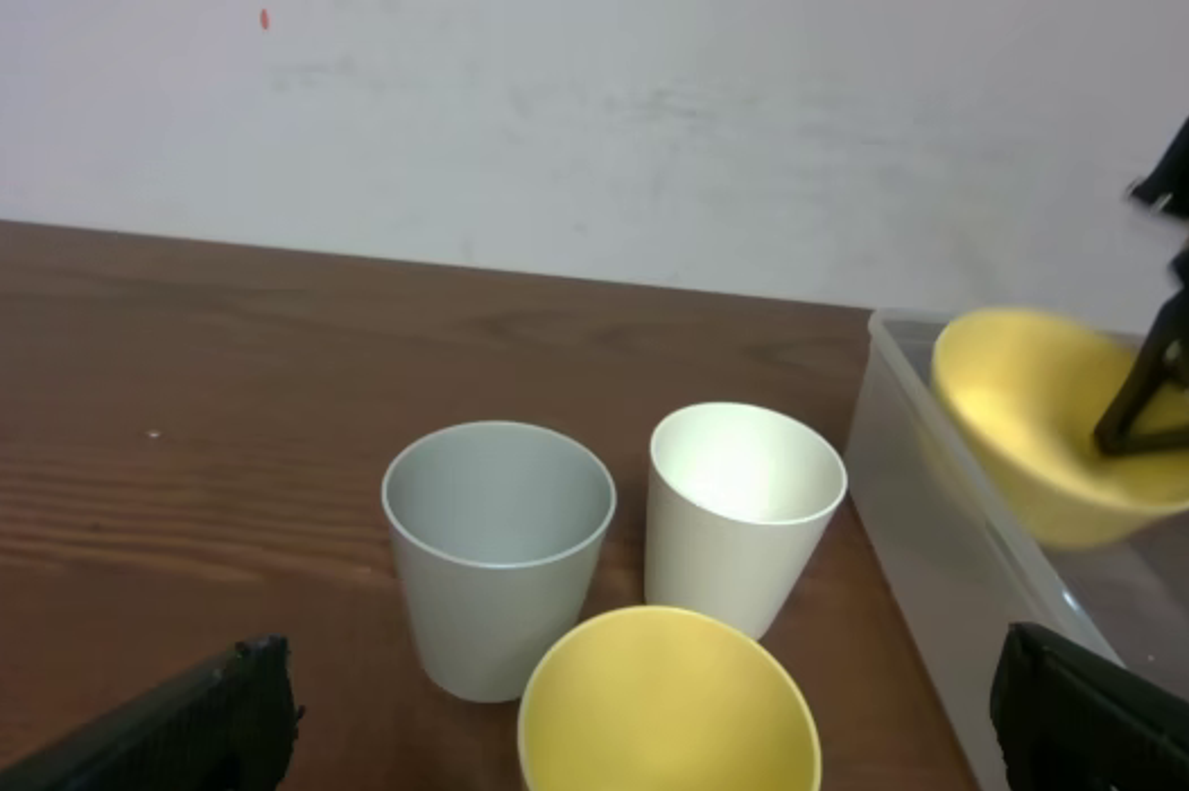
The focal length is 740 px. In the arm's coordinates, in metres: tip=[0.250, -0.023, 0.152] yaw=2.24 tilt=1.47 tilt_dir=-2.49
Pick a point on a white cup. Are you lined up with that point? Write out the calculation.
White cup: pixel (747, 471)
Where the gripper would land, going straight down: below the picture
Gap right in the picture ≈ 0.069 m
Gap up in the picture ≈ 0.195 m
Picture right, in the arm's axes = (cos(yaw), sin(yaw)) = (cos(2.24), sin(2.24)) = (-0.620, 0.784)
Picture up, in the arm's axes = (-sin(yaw), cos(yaw)) = (-0.784, -0.620)
Move = gap right * picture right + gap up * picture up = 0.069 * (-0.620, 0.784) + 0.195 * (-0.784, -0.620) = (-0.196, -0.067) m
New position = tip + move = (0.250, -0.023) + (-0.196, -0.067) = (0.054, -0.090) m
Length of the move = sqrt((-0.196)^2 + (-0.067)^2) = 0.207 m
Lined up (within 0.02 m)? 0.207 >= 0.02, so no
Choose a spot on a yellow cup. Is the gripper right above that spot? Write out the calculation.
Yellow cup: pixel (1027, 371)
Where the gripper would land, going straight down: below the picture
Gap right in the picture ≈ 0.216 m
Gap up in the picture ≈ 0.262 m
Picture right, in the arm's axes = (cos(yaw), sin(yaw)) = (cos(2.24), sin(2.24)) = (-0.620, 0.784)
Picture up, in the arm's axes = (-sin(yaw), cos(yaw)) = (-0.784, -0.620)
Move = gap right * picture right + gap up * picture up = 0.216 * (-0.620, 0.784) + 0.262 * (-0.784, -0.620) = (-0.339, 0.007) m
New position = tip + move = (0.250, -0.023) + (-0.339, 0.007) = (-0.089, -0.016) m
Length of the move = sqrt((-0.339)^2 + 0.007^2) = 0.339 m
Lined up (within 0.02 m)? 0.339 >= 0.02, so no
